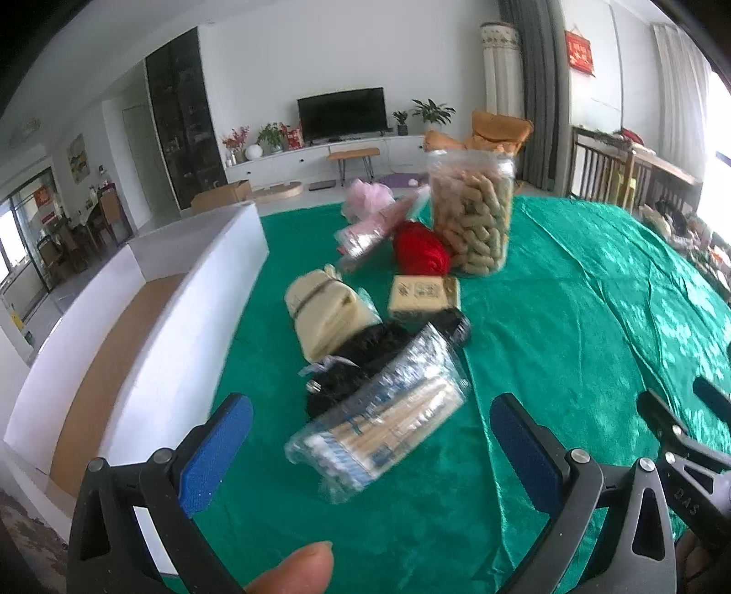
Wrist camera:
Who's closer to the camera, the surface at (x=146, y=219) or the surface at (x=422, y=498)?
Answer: surface at (x=422, y=498)
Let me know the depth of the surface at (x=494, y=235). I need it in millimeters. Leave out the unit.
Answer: 316
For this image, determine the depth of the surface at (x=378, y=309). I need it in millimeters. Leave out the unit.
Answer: 327
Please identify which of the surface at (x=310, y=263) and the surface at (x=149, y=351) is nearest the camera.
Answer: surface at (x=149, y=351)
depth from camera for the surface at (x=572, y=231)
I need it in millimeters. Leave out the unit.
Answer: 441
